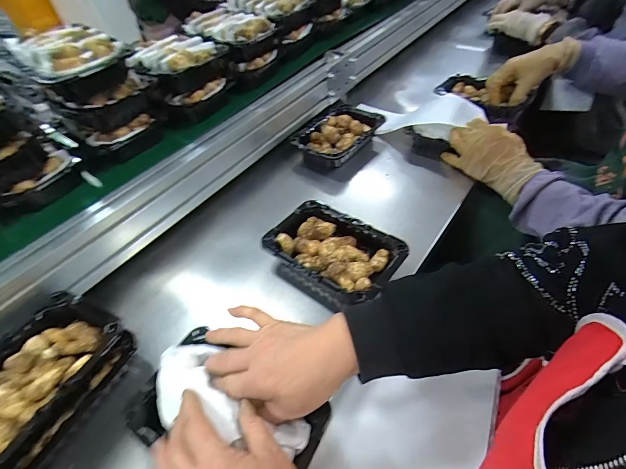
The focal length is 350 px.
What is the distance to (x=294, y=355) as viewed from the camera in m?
0.33

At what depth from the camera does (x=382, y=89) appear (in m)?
0.94

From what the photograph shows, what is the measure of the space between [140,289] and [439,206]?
1.678 ft

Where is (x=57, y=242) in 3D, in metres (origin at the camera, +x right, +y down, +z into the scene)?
(-0.320, 0.010, 0.434)

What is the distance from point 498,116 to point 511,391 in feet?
1.77

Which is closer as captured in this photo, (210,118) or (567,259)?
(567,259)

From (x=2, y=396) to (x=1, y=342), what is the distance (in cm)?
6.8

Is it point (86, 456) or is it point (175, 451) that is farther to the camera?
point (86, 456)

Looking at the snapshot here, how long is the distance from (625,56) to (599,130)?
20.7cm

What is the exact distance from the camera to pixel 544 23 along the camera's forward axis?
2.981 feet

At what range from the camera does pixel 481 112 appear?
0.69m

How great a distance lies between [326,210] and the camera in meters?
0.55

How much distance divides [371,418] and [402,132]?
0.52 meters

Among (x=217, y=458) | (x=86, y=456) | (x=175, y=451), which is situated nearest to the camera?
(x=217, y=458)

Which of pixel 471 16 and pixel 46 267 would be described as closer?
pixel 46 267

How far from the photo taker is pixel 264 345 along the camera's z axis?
0.34 meters

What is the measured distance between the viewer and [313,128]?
2.385 ft

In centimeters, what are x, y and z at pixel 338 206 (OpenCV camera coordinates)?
(4.5, -4.9, 61.3)

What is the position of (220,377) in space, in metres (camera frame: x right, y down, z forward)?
(-0.094, 0.147, 0.355)

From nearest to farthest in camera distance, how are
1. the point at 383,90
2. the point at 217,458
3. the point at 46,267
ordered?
the point at 217,458 → the point at 46,267 → the point at 383,90

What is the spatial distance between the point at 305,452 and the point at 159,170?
0.44 m

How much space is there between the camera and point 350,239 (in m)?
0.52

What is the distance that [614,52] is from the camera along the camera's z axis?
664 millimetres
